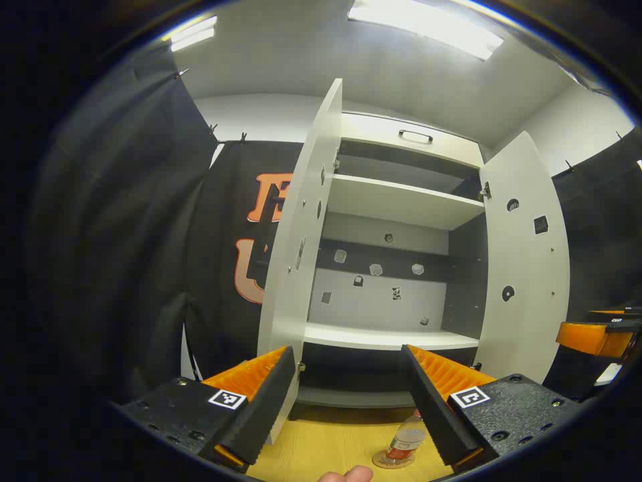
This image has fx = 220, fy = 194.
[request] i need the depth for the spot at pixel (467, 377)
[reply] Its depth is about 6.7 centimeters.
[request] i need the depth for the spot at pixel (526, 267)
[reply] Its depth is about 29.4 centimeters.
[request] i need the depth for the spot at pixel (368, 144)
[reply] Its depth is about 58.0 centimeters.
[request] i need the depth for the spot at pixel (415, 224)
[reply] Its depth is about 74.4 centimeters.
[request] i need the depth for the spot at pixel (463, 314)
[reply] Its depth is about 52.1 centimeters.
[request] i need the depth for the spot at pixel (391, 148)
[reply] Its depth is about 56.7 centimeters.
